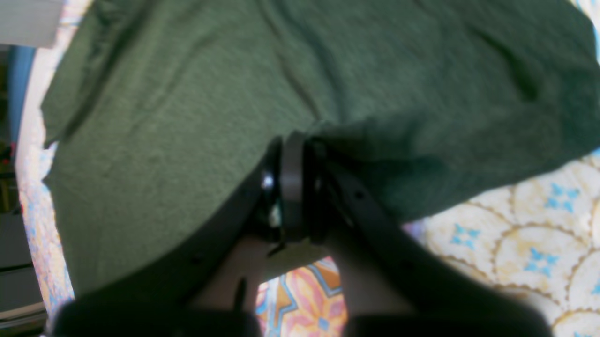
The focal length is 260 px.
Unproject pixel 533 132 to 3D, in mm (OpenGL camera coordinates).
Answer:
(89, 14, -96)

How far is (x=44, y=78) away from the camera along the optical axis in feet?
1.613

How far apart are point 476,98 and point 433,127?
0.76 inches

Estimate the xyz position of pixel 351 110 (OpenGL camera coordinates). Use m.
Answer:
(0.027, 0.030, -0.134)

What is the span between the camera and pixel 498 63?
10.3 cm

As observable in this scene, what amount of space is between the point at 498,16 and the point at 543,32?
0.018 m

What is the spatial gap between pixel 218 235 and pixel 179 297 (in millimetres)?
20

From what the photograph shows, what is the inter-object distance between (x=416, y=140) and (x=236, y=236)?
0.092 m

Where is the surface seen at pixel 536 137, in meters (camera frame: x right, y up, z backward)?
(0.089, 0.012, -0.096)

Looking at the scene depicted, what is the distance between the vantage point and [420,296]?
1.96 inches

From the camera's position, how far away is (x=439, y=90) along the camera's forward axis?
0.398ft

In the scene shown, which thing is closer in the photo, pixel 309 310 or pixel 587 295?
pixel 587 295

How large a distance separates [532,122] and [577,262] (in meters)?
0.058

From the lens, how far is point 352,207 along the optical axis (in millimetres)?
76

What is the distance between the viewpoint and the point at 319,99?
147 millimetres

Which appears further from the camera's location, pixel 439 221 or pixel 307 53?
pixel 307 53

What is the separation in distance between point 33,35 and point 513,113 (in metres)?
0.673

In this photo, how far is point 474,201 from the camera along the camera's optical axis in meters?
0.114

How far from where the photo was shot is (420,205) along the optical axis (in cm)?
11.9

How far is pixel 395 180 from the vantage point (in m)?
0.123
